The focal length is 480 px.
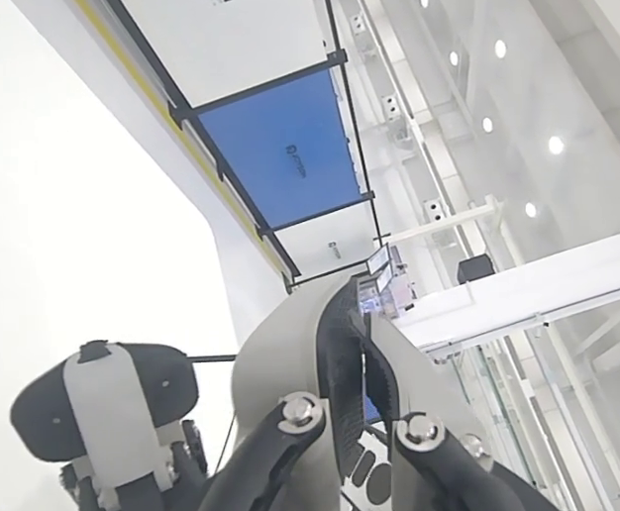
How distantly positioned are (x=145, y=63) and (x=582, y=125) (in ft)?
11.52

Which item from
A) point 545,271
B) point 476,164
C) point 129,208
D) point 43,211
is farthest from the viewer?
point 476,164

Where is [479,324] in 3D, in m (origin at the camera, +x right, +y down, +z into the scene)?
(1.315, 0.532, 3.269)

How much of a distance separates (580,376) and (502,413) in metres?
1.19

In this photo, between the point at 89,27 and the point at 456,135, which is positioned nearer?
the point at 89,27

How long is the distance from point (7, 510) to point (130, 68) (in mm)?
2429

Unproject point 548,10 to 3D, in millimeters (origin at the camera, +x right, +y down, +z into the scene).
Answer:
(2191, -2227, 4148)

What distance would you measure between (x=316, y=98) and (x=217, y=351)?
2461 millimetres

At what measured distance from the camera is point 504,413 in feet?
17.48

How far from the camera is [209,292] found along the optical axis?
2.219ft

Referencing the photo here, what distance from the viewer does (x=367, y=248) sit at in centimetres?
438.2

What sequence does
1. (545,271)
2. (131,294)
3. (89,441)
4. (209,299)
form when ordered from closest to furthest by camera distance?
(89,441), (131,294), (209,299), (545,271)

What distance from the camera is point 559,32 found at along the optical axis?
159.21 inches

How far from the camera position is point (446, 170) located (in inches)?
228.49

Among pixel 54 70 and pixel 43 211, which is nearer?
pixel 43 211

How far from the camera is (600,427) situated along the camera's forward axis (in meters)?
4.16

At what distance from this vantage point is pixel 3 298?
1.030ft

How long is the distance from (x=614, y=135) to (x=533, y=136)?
3.595ft

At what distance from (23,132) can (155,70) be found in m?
2.38

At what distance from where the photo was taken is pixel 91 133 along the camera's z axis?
0.51 metres

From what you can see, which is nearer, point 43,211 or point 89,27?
point 43,211

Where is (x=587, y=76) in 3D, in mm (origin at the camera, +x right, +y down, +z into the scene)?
(2377, -1519, 3764)

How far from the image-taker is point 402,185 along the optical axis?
5664 mm
